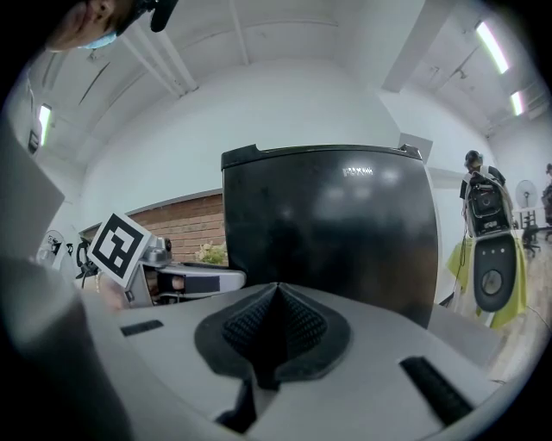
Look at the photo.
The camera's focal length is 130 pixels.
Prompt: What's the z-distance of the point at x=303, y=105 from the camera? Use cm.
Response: 84.2cm

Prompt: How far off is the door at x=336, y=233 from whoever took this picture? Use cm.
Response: 17.0cm

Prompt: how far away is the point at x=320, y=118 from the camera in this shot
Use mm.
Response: 820mm

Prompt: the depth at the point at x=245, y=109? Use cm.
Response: 87.3cm

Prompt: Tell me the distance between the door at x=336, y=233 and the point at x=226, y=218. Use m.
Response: 0.158m

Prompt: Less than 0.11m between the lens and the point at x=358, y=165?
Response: Nope

